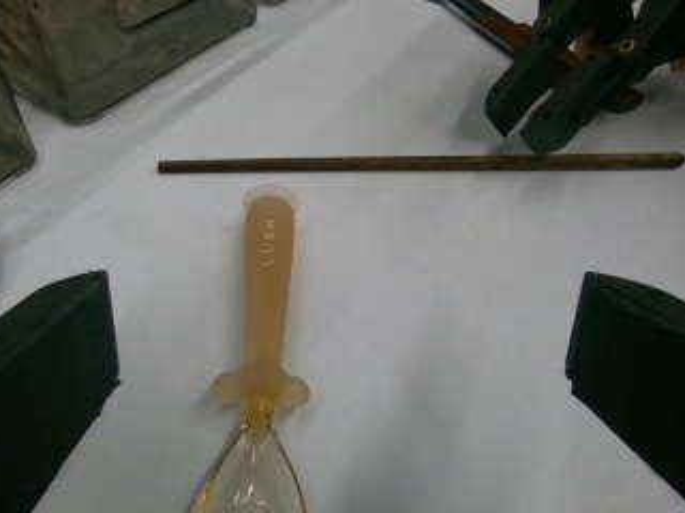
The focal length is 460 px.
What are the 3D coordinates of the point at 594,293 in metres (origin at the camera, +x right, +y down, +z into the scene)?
(0.040, 0.006, 0.078)

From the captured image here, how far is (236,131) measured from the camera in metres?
0.22

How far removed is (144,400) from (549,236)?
0.545ft

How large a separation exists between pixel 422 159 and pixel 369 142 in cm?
2.7

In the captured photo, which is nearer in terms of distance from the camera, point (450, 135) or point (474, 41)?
point (450, 135)

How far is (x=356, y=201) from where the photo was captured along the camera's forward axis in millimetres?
196

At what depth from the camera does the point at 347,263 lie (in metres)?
0.17

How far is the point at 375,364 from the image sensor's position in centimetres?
14.9

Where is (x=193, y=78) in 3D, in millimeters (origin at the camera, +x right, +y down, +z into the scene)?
(-79, -96, 240)

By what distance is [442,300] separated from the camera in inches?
6.67

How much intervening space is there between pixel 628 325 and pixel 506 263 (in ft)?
0.38

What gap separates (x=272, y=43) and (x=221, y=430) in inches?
9.19

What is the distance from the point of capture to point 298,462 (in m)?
0.12

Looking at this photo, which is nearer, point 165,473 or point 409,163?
point 165,473

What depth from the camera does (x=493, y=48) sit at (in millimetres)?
311

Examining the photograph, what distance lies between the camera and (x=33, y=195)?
172 millimetres

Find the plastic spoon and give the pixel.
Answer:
(264, 321)

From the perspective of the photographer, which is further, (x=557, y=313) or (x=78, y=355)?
(x=557, y=313)
